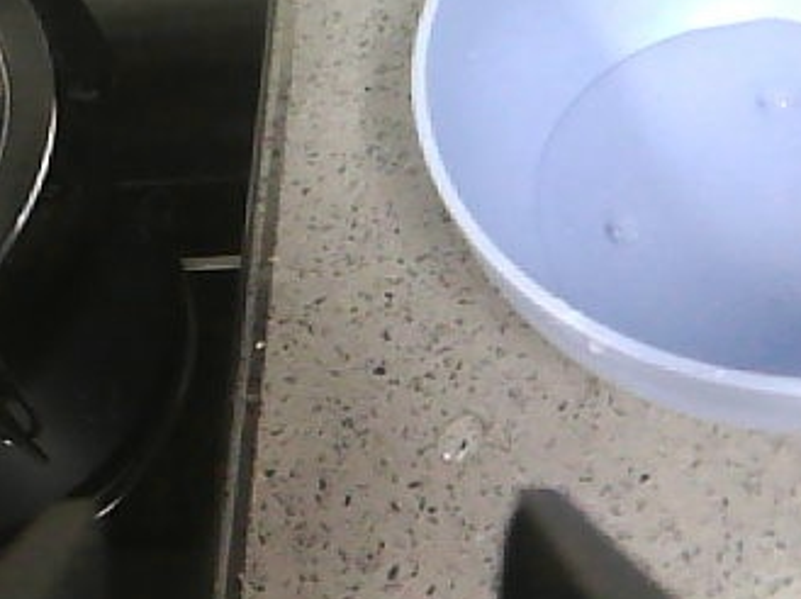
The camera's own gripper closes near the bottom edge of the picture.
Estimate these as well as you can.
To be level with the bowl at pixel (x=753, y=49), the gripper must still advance 0.20 m.
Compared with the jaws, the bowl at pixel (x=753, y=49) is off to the right.
